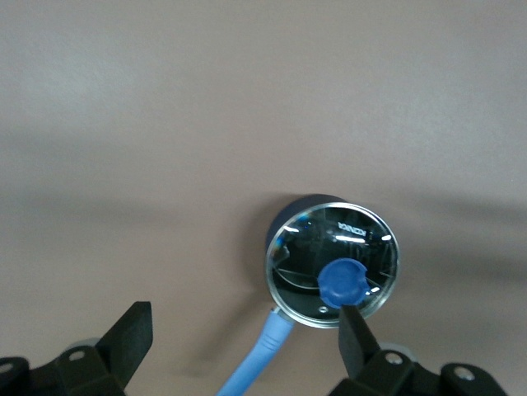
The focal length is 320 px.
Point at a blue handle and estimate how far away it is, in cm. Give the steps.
Location: (277, 329)
Edge pixels: (248, 354), (265, 366)
Span in the image = sqrt((265 - 248)^2 + (366 - 354)^2) = 21 px
Actual span ≈ 2.8 cm
Distance = focal length * actual span / span in the image = 320 * 2.8 / 21 = 42.7 cm
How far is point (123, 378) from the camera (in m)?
0.120
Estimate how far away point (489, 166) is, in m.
0.477
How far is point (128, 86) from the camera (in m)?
0.425
